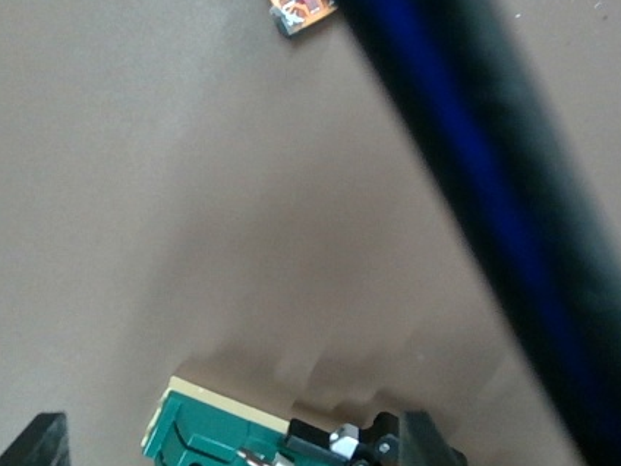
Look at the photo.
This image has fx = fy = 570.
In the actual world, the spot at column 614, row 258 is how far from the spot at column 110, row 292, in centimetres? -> Measured in 3D, the distance from the spot at column 614, row 258 to the spot at column 110, row 292 is 30.1 cm.
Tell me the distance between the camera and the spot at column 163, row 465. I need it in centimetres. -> From the lens, the spot at column 163, row 465 is about 32.2 cm away.
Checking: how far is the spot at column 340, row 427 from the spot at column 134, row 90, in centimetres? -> A string stretched from the spot at column 340, row 427 to the spot at column 134, row 90 would measure 24.0 cm.
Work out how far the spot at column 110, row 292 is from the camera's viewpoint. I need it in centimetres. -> From where the picture was taken, the spot at column 110, row 292 is about 32.7 cm away.
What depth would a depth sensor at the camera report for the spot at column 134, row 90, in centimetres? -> Relative to the camera, the spot at column 134, row 90 sits at a depth of 29.9 cm.
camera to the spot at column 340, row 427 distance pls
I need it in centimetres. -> The camera depth at the spot at column 340, row 427 is 36.4 cm.
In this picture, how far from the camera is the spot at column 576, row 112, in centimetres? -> The distance between the lens and the spot at column 576, row 112 is 32.5 cm.
